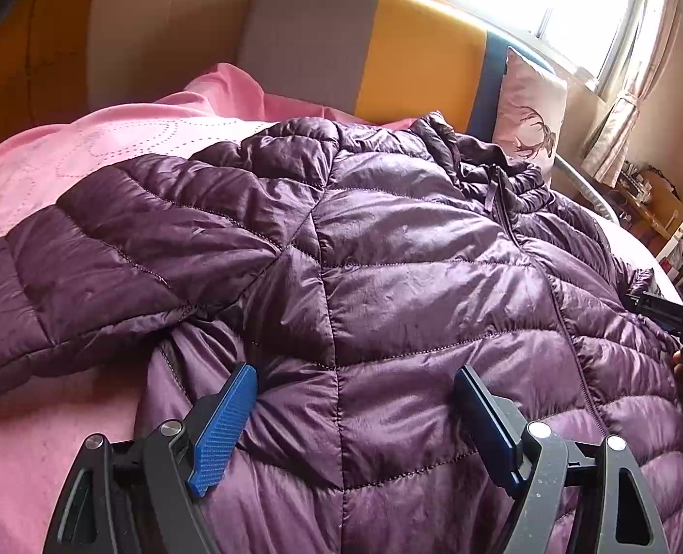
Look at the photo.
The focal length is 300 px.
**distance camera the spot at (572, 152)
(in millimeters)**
1198

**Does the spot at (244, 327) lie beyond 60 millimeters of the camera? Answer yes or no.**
Yes

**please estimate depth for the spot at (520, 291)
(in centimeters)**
15

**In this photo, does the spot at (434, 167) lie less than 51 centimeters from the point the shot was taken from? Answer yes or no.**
Yes

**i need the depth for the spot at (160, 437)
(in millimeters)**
62

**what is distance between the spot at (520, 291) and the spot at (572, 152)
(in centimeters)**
174

